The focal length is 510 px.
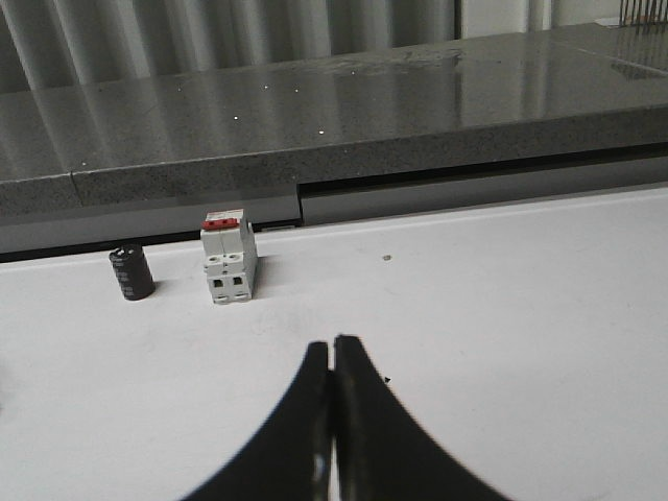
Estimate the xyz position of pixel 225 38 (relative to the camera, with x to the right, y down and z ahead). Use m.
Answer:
(-0.221, -0.423, 1.092)

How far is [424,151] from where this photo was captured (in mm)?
537

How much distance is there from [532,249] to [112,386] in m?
0.382

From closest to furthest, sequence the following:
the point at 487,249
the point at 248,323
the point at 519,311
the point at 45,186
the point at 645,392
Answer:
1. the point at 645,392
2. the point at 519,311
3. the point at 248,323
4. the point at 487,249
5. the point at 45,186

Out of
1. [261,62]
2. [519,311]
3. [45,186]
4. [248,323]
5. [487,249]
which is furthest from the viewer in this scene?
[261,62]

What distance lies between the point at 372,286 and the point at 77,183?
323mm

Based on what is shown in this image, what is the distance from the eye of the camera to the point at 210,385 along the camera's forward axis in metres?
0.376

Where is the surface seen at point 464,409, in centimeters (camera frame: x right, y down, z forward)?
(8.6, 10.9, 33.0)

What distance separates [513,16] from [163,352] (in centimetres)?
95.3

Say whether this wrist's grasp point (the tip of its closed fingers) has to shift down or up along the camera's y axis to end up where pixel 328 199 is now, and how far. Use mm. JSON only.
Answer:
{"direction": "up", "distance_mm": 75}

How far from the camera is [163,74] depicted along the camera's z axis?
1.105 meters

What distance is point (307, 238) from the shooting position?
557 mm

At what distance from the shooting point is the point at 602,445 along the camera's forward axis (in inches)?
11.67

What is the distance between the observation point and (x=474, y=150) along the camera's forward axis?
0.540m

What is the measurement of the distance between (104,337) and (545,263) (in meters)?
0.392

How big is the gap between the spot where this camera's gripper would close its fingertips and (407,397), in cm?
24.5

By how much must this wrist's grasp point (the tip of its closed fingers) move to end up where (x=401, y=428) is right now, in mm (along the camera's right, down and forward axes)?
(8, -4, -39)

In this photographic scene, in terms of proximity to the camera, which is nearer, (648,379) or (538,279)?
(648,379)

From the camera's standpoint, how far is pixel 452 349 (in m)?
0.381

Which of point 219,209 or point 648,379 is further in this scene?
point 219,209

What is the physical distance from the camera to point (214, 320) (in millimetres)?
444

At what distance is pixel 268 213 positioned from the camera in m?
0.572

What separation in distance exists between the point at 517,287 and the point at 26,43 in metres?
1.091

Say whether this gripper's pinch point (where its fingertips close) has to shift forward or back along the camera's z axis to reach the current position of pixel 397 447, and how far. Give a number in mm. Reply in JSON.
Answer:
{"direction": "back", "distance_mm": 45}

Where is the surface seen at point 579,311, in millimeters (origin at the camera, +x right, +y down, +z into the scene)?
(194, 57, 403)

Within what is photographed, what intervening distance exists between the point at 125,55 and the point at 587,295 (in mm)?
1027

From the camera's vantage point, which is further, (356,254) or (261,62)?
(261,62)
